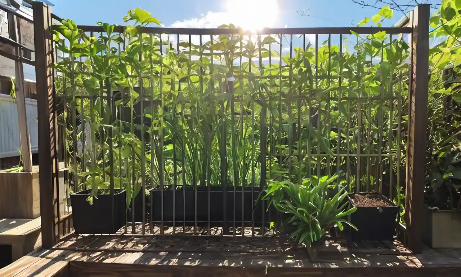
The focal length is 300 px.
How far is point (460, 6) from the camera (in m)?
1.511
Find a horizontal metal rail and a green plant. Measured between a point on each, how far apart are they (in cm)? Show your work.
Horizontal metal rail: at (264, 31), depth ≈ 162.3 cm
Green plant: at (310, 207), depth ≈ 155.8 cm
Gap in the image plane ≈ 96.2 cm
Depth gap = 162.3 - 155.8 = 6.5 cm
Total distance = sqrt(gap in the image plane^2 + depth gap^2) = sqrt(96.2^2 + 6.5^2) = 96.4 cm
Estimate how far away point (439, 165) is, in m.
1.675
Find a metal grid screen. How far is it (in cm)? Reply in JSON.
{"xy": [227, 120], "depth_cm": 167.5}
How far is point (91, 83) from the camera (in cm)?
157.9
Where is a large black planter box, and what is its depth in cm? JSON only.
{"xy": [204, 206], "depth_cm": 173.7}
